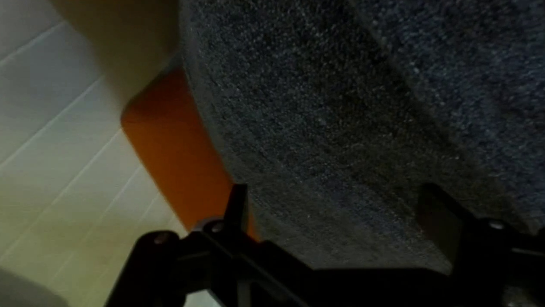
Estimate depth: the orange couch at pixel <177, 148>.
~17.7 inches
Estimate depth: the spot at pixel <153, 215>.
~23.6 inches
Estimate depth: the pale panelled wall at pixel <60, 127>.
~15.6 inches
